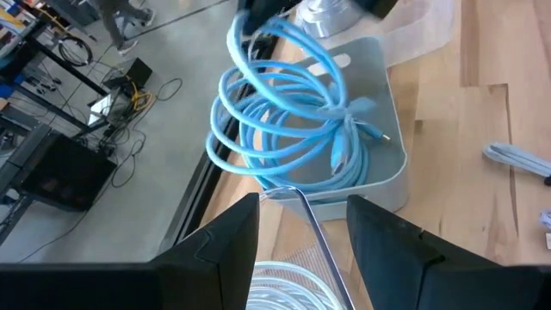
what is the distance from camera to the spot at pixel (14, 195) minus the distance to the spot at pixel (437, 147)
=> About 1975mm.
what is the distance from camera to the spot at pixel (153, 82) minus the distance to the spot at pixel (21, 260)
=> About 760mm.
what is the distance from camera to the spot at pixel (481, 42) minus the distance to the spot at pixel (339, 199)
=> About 76mm.
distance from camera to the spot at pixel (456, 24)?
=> About 367mm.
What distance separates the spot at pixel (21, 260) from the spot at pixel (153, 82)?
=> About 2067mm.
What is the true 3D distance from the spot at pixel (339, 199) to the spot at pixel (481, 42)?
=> About 271mm.
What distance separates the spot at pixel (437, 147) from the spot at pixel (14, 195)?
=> About 3080mm.
